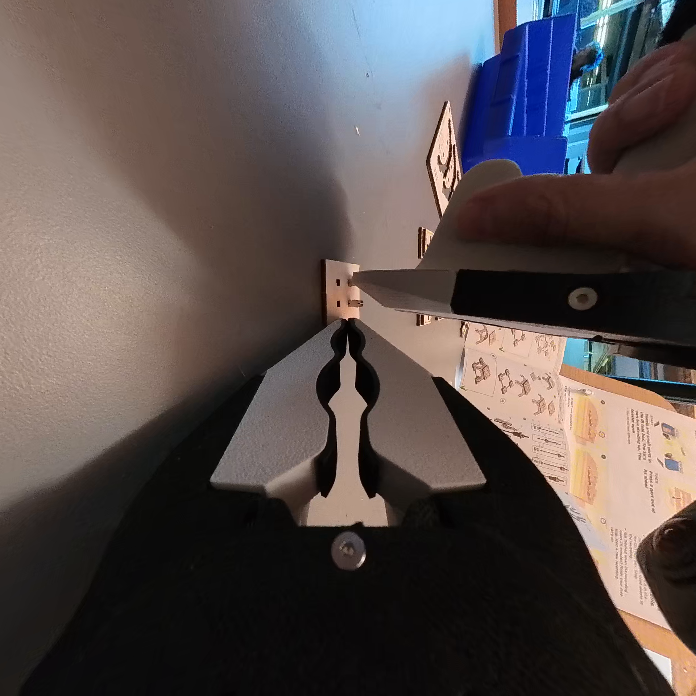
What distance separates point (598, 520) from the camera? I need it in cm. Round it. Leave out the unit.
39
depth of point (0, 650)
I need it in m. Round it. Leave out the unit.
0.06
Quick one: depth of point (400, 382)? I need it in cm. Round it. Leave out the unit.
9
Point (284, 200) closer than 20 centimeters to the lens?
Yes
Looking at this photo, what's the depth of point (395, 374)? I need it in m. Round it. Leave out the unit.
0.10
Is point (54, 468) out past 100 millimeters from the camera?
No
